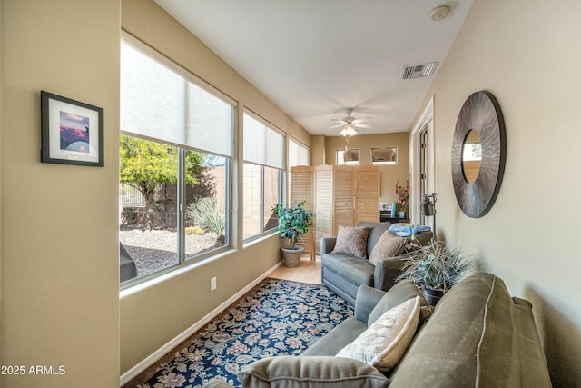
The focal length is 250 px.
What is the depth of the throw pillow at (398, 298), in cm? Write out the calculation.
Endpoints: (367, 321), (425, 300)
Real size ≈ 35.2 cm
Size in pixels = √((425 − 367)² + (321 − 300)²) = 62 px
Distance from the camera = focal length × real size / size in pixels = 250 × 35.2 / 62 = 141.9 cm
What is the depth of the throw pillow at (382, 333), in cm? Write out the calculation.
Endpoints: (346, 358), (419, 296)
Real size ≈ 37.4 cm
Size in pixels = √((419 − 346)² + (358 − 296)²) = 96 px
Distance from the camera = focal length × real size / size in pixels = 250 × 37.4 / 96 = 97.4 cm
